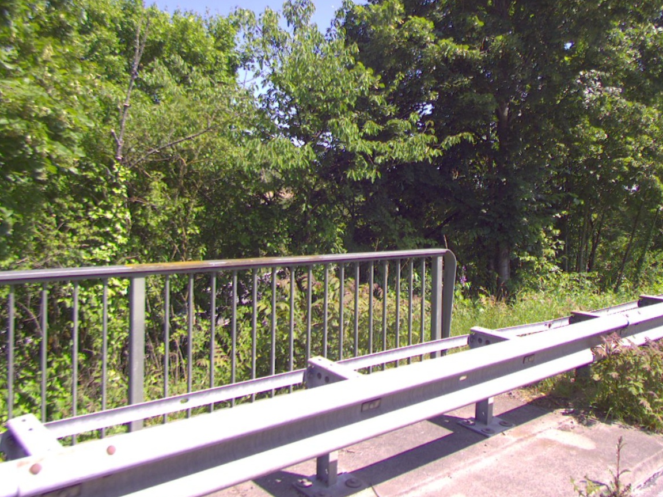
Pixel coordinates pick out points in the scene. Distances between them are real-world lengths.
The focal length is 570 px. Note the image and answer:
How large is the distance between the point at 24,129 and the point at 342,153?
16.7 ft

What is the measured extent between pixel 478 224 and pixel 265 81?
194 inches

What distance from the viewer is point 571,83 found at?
28.6 ft

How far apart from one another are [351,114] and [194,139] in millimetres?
2093

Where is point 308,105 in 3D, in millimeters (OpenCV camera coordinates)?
(-347, -2070, 8488)

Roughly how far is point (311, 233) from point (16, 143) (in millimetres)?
5361

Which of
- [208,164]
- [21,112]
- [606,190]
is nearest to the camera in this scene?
[21,112]

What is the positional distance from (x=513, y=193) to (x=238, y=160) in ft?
17.8

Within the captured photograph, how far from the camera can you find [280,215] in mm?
9035

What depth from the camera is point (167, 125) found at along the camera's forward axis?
6.44m

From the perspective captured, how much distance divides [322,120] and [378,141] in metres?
0.93

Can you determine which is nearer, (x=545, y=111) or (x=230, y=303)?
(x=230, y=303)

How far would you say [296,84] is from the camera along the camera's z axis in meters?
7.93

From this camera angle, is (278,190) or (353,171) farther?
(278,190)

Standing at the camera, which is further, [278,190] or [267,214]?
[278,190]

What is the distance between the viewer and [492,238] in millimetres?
10592

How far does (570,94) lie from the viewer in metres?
8.99

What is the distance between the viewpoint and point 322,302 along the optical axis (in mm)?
8710

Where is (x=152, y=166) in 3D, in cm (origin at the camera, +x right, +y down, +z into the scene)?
(-257, -114, 822)

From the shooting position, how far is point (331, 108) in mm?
7708

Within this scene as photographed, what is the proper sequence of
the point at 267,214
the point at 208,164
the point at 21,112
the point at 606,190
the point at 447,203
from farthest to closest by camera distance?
the point at 606,190
the point at 447,203
the point at 267,214
the point at 208,164
the point at 21,112

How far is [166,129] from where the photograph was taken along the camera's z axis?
6477mm

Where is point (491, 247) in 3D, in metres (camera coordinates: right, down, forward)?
(3.37, -0.02, 12.04)
